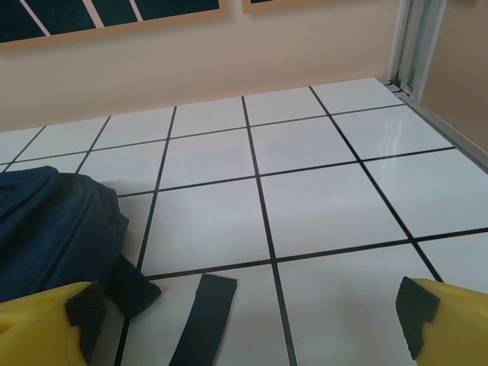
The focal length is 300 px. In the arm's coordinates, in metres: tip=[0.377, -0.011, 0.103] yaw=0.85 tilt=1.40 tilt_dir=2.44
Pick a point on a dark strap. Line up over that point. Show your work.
Dark strap: pixel (200, 338)
Going straight down, the gripper lands: below the picture
Gap right in the picture ~ -0.040 m
Gap up in the picture ~ 0.035 m
Picture right, in the arm's axes = (cos(yaw), sin(yaw)) = (cos(0.85), sin(0.85)) = (0.660, 0.751)
Picture up, in the arm's axes = (-sin(yaw), cos(yaw)) = (-0.751, 0.660)
Move = gap right * picture right + gap up * picture up = -0.040 * (0.660, 0.751) + 0.035 * (-0.751, 0.660) = (-0.053, -0.007) m
New position = tip + move = (0.377, -0.011) + (-0.053, -0.007) = (0.324, -0.018) m
Length of the move = sqrt((-0.053)**2 + (-0.007)**2) = 0.053 m
Already lined up (within 0.02 m)? 0.053 >= 0.02, so no
